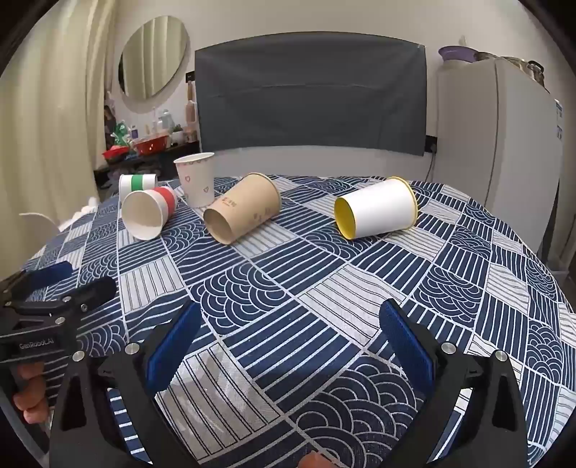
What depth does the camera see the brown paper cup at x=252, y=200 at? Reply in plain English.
The distance between the lens and the brown paper cup at x=252, y=200 is 25.7 cm.

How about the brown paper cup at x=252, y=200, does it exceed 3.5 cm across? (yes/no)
yes

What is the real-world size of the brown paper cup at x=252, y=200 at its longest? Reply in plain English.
Measured along its longest side, the brown paper cup at x=252, y=200 is about 10.1 cm.

